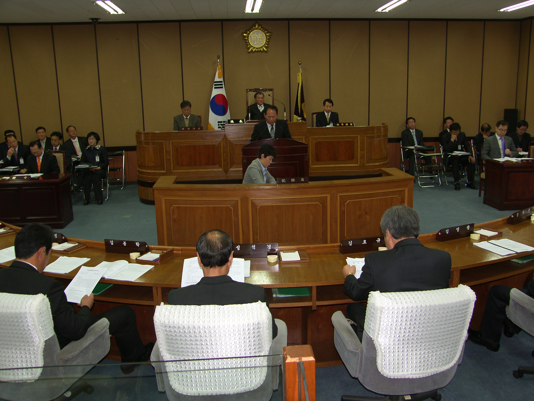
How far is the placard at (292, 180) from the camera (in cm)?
528.2
